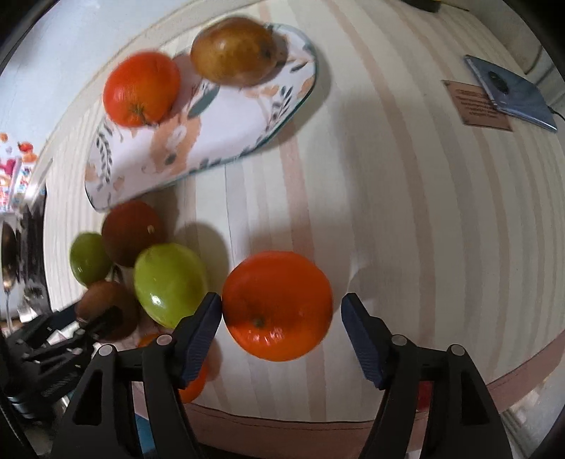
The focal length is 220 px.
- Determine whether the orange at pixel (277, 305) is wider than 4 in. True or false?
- false
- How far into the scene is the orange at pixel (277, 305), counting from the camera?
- 9.7 cm
